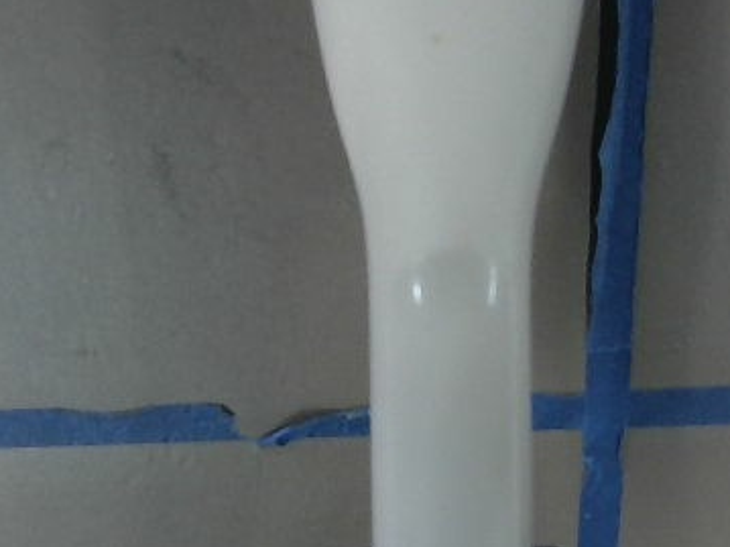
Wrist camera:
(1) I need to know which is nearer the camera, the point at (186, 171) or the point at (291, 517).
Solution: point at (186, 171)
(2) In this image, is the point at (714, 242) over 0.3 m away from the camera?
Solution: No.
(3) Give me the direct distance from the point at (291, 517) to the point at (714, 242). Measure in metres.
Solution: 0.114
(4) Find the distance between the point at (297, 352) and the point at (312, 238). Measure in metres.
Solution: 0.027
